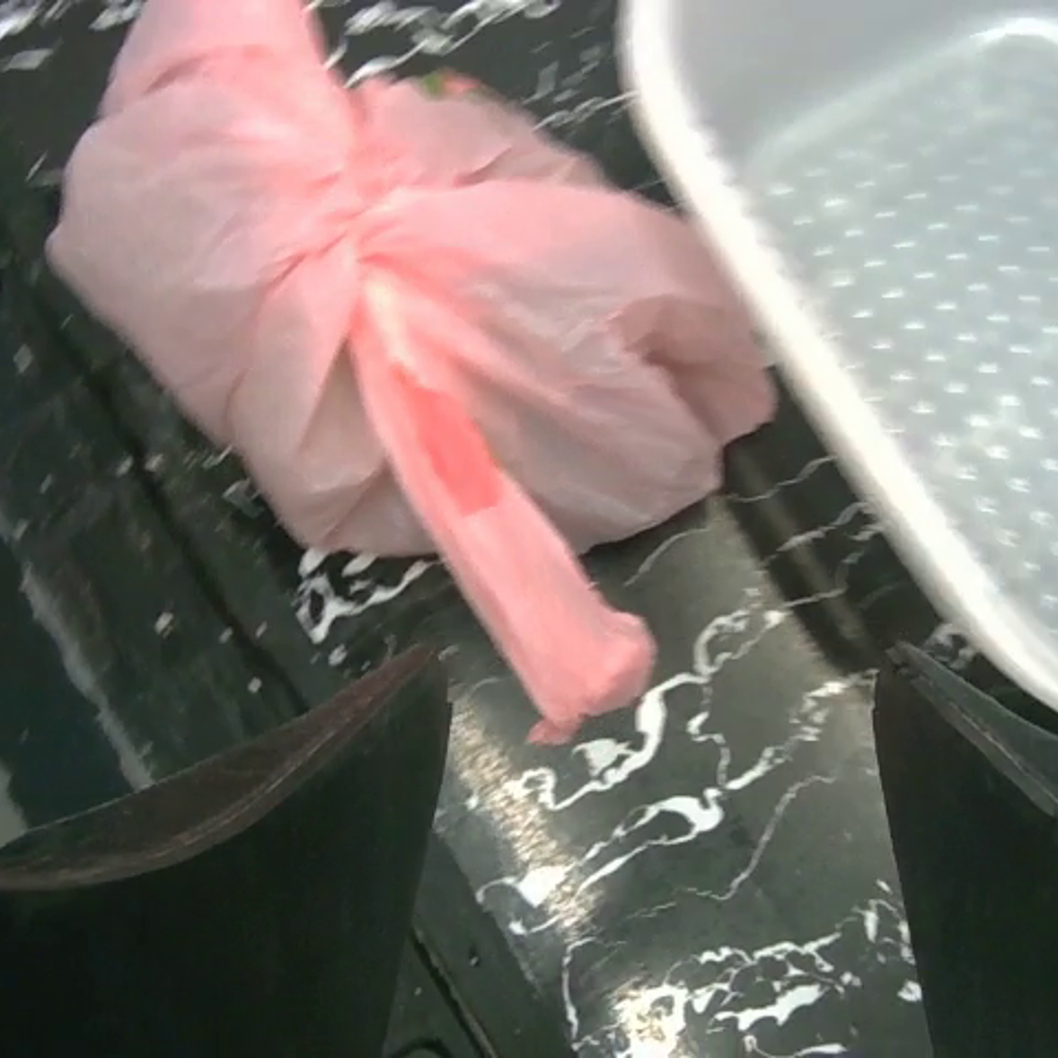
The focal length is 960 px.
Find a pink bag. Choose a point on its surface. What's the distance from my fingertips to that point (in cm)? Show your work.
Where the fingertips would meet: at (659, 661), depth ~ 14.9 cm
Pink bag: at (426, 320), depth ~ 29.5 cm
Ahead = object depth - fingertip depth = 29.5 - 14.9 = 14.6 cm
Right of the fingertips ~ -7.4 cm
Down from the fingertips ~ -8.6 cm
Distance = sqrt(ahead**2 + right**2 + down**2) = sqrt(14.6**2 + (-7.4)**2 + (-8.6)**2) = 18.5 cm
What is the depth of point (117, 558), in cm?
44.2
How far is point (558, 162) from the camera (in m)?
0.34
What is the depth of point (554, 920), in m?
0.41
